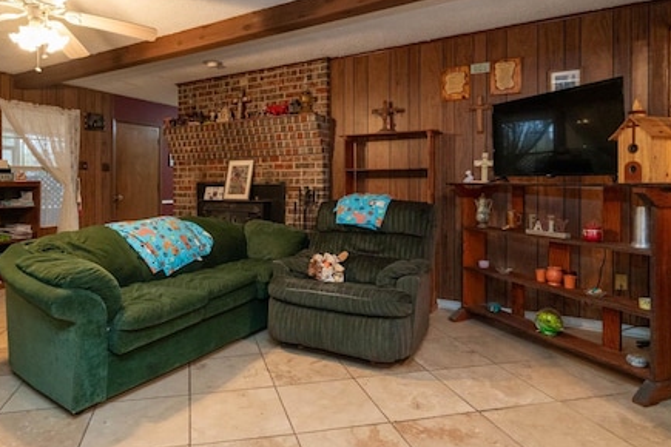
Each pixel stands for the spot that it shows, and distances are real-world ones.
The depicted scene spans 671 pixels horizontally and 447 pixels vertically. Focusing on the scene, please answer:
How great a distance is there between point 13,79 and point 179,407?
4.62 metres

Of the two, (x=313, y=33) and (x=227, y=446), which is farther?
(x=313, y=33)

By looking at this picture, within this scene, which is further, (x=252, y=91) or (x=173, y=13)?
(x=252, y=91)

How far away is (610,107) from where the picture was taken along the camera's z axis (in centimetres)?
292

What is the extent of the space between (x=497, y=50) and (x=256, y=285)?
2.84 metres

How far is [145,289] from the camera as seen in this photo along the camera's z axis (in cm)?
255

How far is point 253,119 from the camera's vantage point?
15.0 ft

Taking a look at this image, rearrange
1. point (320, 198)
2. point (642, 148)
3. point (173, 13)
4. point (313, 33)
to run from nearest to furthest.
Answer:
point (642, 148)
point (173, 13)
point (313, 33)
point (320, 198)

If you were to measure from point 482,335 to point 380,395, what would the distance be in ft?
4.39

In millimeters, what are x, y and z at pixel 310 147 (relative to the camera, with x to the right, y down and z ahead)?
(-273, -786, 4343)

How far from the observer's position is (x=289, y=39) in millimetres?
3795

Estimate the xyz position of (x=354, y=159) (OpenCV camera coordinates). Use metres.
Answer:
(0.16, -0.65, 4.30)

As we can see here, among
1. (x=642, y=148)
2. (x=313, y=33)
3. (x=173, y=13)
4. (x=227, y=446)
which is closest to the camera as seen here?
(x=227, y=446)

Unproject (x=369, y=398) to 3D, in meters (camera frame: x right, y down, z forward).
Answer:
(0.17, 0.92, 2.30)

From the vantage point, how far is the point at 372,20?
136 inches

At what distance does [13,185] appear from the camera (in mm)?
4327

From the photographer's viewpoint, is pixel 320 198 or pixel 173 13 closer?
pixel 173 13

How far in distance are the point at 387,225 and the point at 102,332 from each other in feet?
6.89

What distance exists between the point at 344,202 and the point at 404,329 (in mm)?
1245

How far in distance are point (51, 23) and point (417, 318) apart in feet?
9.60

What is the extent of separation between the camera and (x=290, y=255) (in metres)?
3.56

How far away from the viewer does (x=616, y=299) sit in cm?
275

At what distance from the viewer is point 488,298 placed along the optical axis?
155 inches
